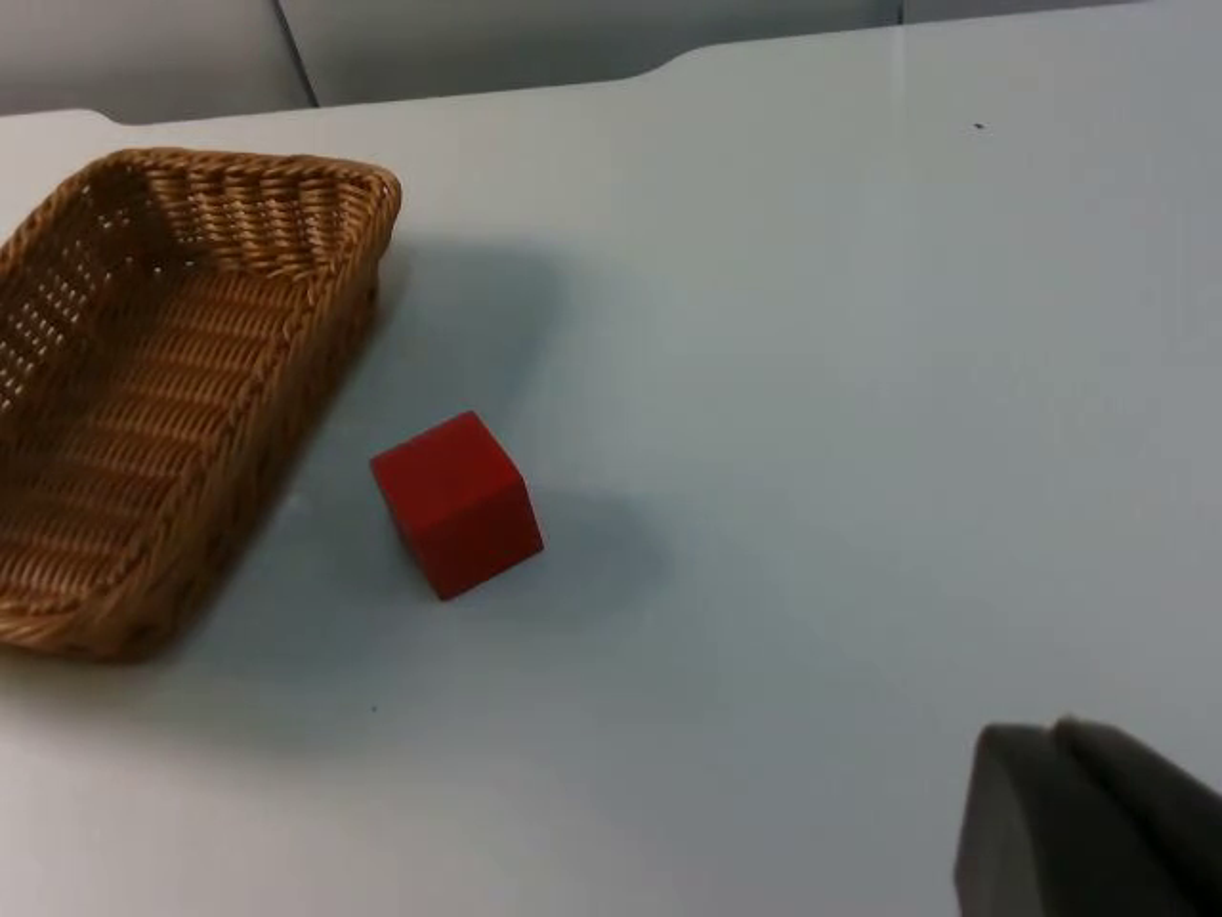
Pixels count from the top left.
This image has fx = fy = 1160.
[INFO] the cube width: 53 mm
[INFO] spatial distance the cube @ (455, 495) to the basket @ (188, 291): 276 mm
[INFO] viewer distance to the basket: 646 mm
[INFO] the cube range from camera: 462 mm
